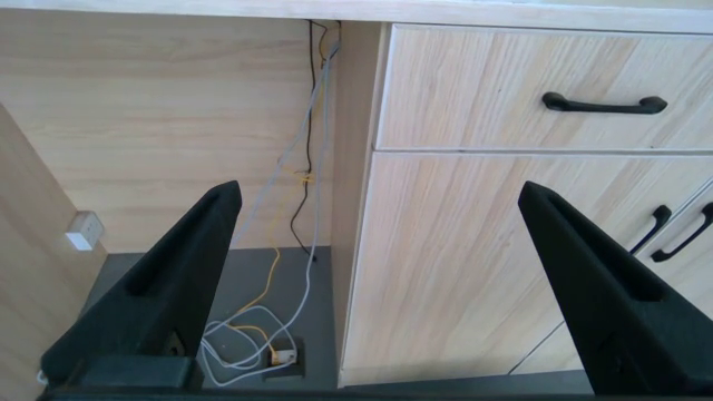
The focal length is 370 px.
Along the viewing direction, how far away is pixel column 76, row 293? Approximately 1082 millimeters
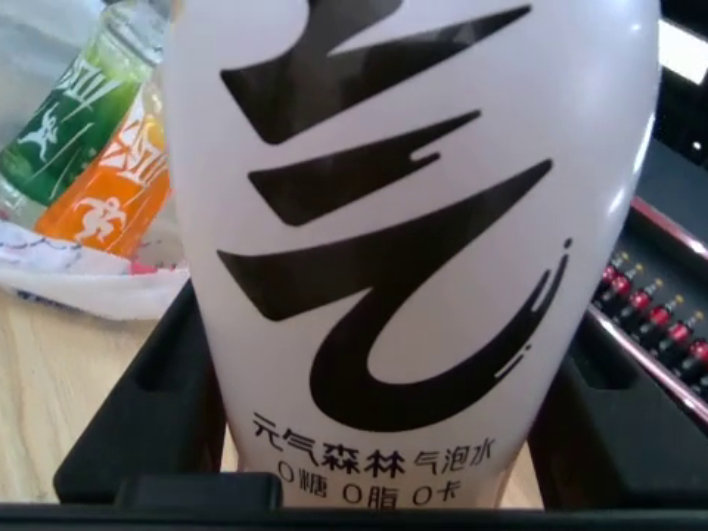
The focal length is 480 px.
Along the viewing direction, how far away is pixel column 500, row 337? Approximately 67 millimeters
